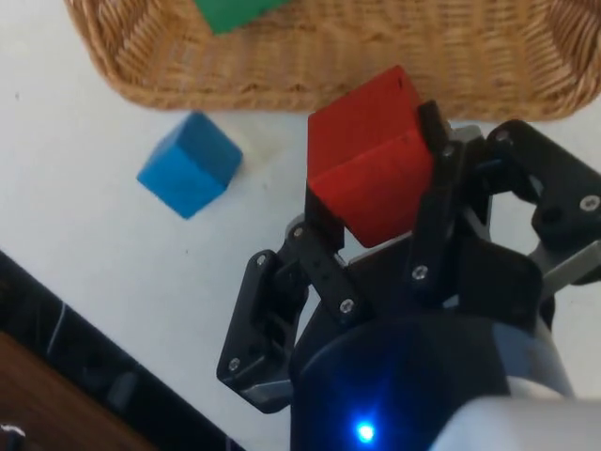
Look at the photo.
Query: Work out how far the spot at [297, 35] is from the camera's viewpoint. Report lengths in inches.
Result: The spot at [297, 35] lies at roughly 14.0 in from the camera.
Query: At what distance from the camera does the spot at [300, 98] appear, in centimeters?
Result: The spot at [300, 98] lies at roughly 33.8 cm from the camera.
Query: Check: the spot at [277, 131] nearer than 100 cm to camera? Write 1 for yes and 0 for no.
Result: 1
